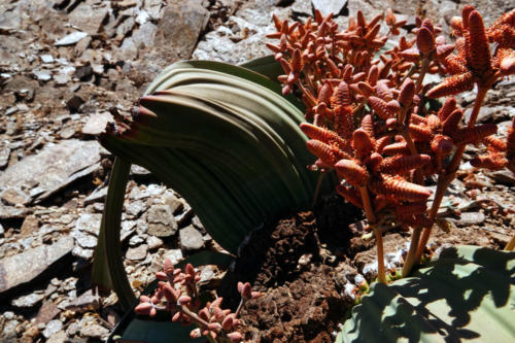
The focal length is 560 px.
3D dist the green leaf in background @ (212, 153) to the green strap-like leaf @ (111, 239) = 15.1 centimetres.
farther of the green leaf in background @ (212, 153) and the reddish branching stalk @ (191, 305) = The green leaf in background.
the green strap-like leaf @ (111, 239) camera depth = 64.2 centimetres.
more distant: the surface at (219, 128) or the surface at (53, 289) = The surface at (53, 289).
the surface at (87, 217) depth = 86.5 centimetres.
